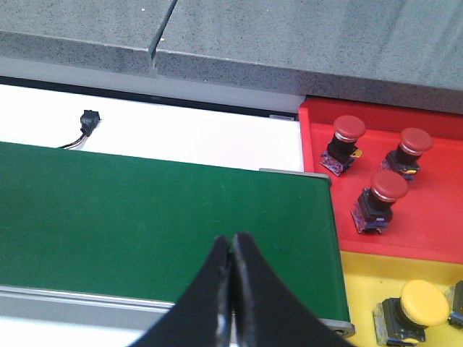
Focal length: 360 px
Operator: If the yellow button at pixel (423,303) tows the domed red button at pixel (349,126) behind it, which way is the pair heading in the image, right or left?
(A) right
(B) left
Robot: A
Operator: If a sideways scanning beam hits the yellow button at pixel (423,303) after the domed red button at pixel (349,126), is it travelling toward the right or left?
(A) right
(B) left
Robot: A
Operator: Hit the yellow tray at pixel (375,277) sideways toward the nearest side edge of the frame. Which way is that, right or left?
(A) left
(B) right
Robot: B
Operator: Suppose you skip the yellow button at pixel (423,303) except when it is nearer the camera than the domed red button at pixel (349,126). Do you skip the yellow button at pixel (423,303)?
(A) no
(B) yes
Robot: A
Operator: If the only one of the yellow button at pixel (423,303) and the domed red button at pixel (349,126) left unmoved is the one nearest the lens, is the yellow button at pixel (423,303) left unmoved?
(A) no
(B) yes
Robot: B
